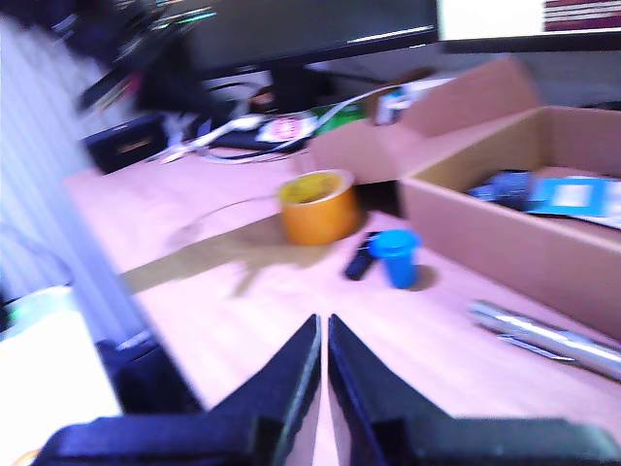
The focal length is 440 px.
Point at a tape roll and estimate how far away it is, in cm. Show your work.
Position in the image: (319, 206)
Edges: (280, 215), (356, 200)
Apparent size = √((356 - 280)² + (215 - 200)²) = 77 px
Physical size ≈ 8.4 cm
Distance from the camera = focal length · physical size / apparent size = 440 · 8.4 / 77 = 48.0 cm
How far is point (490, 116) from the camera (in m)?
0.534
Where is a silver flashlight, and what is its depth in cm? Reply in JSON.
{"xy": [548, 335], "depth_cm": 27.6}
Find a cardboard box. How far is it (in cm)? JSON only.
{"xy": [506, 223], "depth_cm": 30.9}
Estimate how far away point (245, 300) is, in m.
0.411
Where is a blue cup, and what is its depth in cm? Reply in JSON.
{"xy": [395, 255], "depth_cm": 34.9}
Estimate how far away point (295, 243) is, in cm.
48.1
